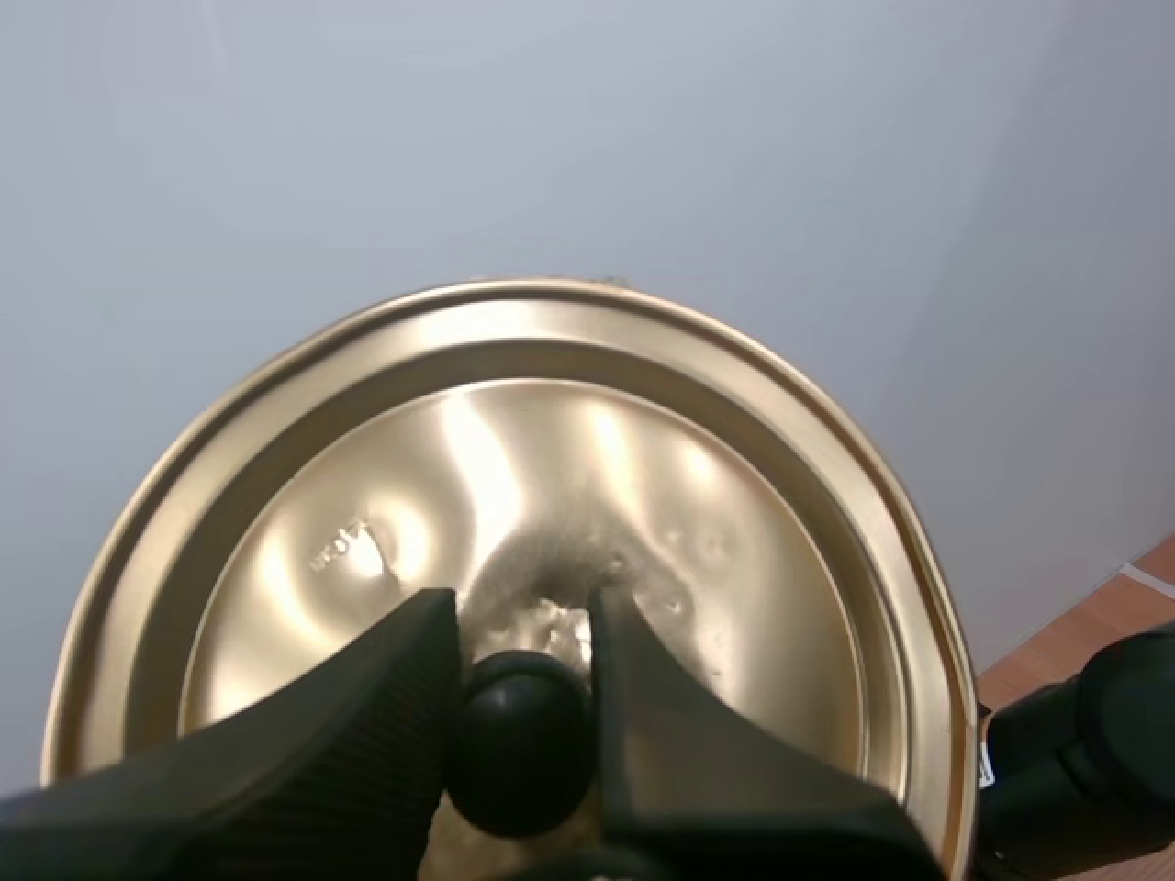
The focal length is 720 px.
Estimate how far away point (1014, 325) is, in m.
0.54
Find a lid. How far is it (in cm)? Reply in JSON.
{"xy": [524, 445], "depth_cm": 15.0}
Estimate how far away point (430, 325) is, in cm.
14.6
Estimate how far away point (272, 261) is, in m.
0.35
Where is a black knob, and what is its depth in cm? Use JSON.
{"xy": [520, 757], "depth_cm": 11.1}
